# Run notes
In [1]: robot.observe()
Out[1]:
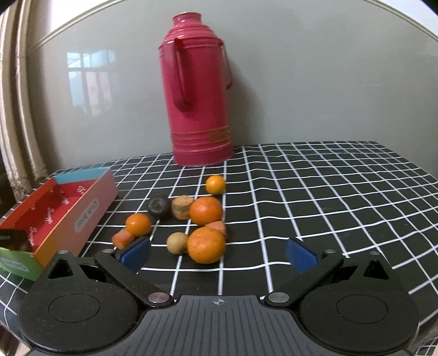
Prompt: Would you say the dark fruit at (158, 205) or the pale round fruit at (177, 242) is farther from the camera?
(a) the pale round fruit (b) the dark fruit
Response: b

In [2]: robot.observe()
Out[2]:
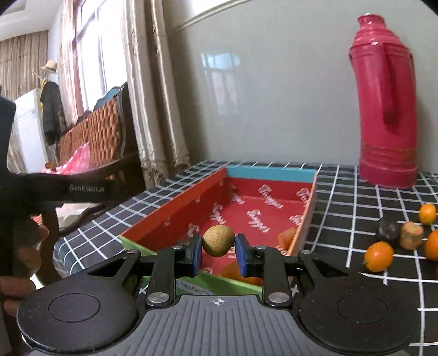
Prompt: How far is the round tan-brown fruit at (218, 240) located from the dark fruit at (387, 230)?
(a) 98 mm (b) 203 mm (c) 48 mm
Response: b

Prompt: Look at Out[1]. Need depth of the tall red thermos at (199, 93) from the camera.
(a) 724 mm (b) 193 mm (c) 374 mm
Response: c

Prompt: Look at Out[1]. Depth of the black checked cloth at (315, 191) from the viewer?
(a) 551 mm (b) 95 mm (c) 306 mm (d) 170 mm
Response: c

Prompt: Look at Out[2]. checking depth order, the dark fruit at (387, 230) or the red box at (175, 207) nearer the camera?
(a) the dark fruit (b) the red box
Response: a

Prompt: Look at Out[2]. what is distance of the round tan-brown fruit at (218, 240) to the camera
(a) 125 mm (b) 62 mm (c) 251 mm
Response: a

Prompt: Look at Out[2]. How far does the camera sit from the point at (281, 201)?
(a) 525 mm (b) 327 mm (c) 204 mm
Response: b

